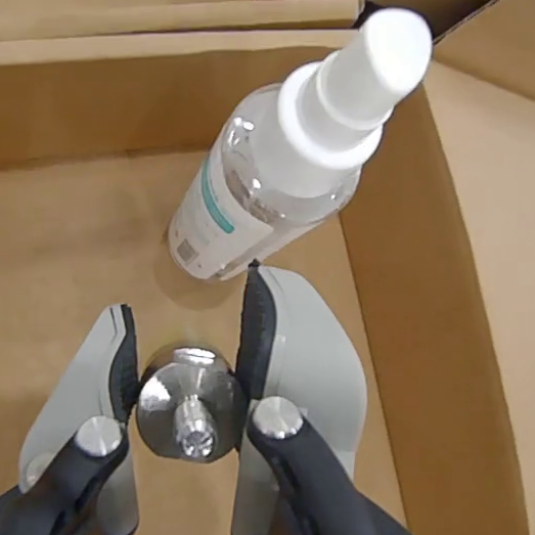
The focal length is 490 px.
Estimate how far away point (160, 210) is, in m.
0.223
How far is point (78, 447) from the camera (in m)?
0.086
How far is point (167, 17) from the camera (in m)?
0.164
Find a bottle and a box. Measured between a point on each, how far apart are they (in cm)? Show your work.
Bottle: pixel (284, 164), depth ≈ 11.8 cm
Box: pixel (525, 272), depth ≈ 19.6 cm
Difference in the image plane ≈ 11.4 cm
Depth difference = 19.6 − 11.8 = 7.8 cm
Straight-line distance = √(difference in the image plane² + depth difference²) = √(11.4² + 7.8²) = 13.8 cm
